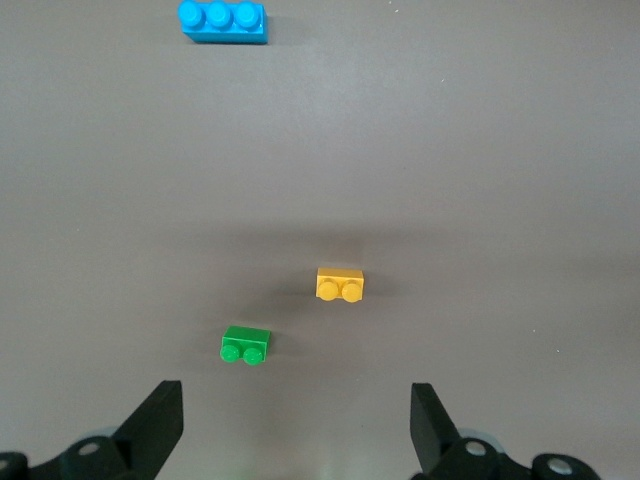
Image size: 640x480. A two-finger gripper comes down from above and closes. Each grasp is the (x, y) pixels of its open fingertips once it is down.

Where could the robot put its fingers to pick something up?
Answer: [[218, 338], [273, 348]]

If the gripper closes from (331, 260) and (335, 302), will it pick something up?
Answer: Yes

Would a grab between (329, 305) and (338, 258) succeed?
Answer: Yes

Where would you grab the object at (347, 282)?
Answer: [[337, 299], [341, 265]]

